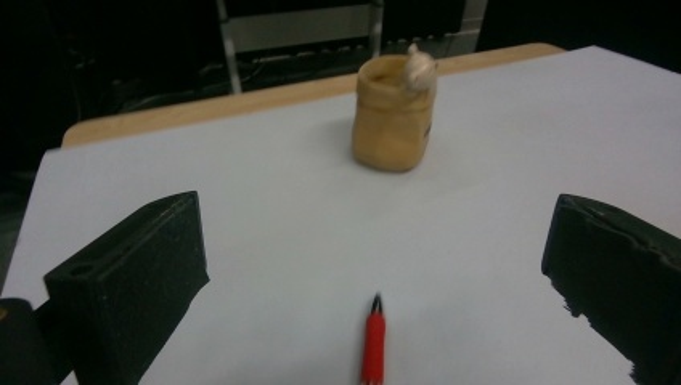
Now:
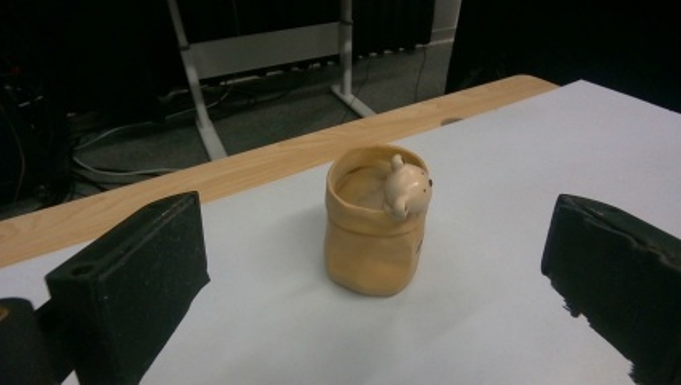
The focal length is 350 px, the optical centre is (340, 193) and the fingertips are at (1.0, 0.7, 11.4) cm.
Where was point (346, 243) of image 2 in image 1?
[369, 120]
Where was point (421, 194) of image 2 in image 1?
[429, 73]
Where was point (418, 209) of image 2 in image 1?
[426, 85]
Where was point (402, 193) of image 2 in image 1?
[414, 70]
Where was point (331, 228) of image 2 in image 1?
[359, 111]
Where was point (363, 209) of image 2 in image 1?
[384, 88]
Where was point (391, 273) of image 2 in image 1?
[403, 148]
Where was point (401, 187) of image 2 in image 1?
[414, 67]
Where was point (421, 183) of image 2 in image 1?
[429, 66]
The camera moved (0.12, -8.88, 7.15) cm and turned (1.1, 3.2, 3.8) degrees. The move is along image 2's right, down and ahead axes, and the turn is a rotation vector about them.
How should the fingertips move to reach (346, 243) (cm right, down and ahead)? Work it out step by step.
Same point in image 1: (369, 120)
Lens distortion: small
With the camera's turn undone = (369, 120) rotated by (-1.1, -3.2, -3.8) degrees = (345, 126)
Parallax in y = 126 - 243 = -117 px
Pixels from centre = 126 - 193 = -67 px
Depth = (focal length * move down - pixels from centre * move ahead) / parallax = (350 * (-8.88) - (-67) * 7.15) / (-117) = (-3108 - (-479.05)) / (-117) = -2628.95 / (-117) = 22.5 cm
Right of the camera = (x - centre x) * depth / focal length = (346 - 340) * 22.5 / 350 = 0.4 cm
Down from the camera = (y - centre y) * depth / focal length = (243 - 193) * 22.5 / 350 = 3.2 cm
From the fingertips = (right, down, depth) - fingertips = (0.4, 3.2, 22.5) - (1.0, 0.7, 11.4) = (-0.6, 2.5, 11.1) cm
Between the fingers? no
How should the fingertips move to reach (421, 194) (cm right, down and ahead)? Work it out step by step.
Same point in image 1: (429, 73)
Lens distortion: small
With the camera's turn undone = (429, 73) rotated by (-1.1, -3.2, -3.8) degrees = (400, 77)
Parallax in y = 77 - 194 = -117 px
Pixels from centre = 77 - 193 = -116 px
Depth = (focal length * move down - pixels from centre * move ahead) / parallax = (350 * (-8.88) - (-116) * 7.15) / (-117) = (-3108 - (-829.4)) / (-117) = -2278.6 / (-117) = 19.5 cm
Right of the camera = (x - centre x) * depth / focal length = (421 - 340) * 19.5 / 350 = 4.5 cm
Down from the camera = (y - centre y) * depth / focal length = (194 - 193) * 19.5 / 350 = 0.1 cm
From the fingertips = (right, down, depth) - fingertips = (4.5, 0.1, 19.5) - (1.0, 0.7, 11.4) = (3.5, -0.6, 8.1) cm
Between the fingers? no
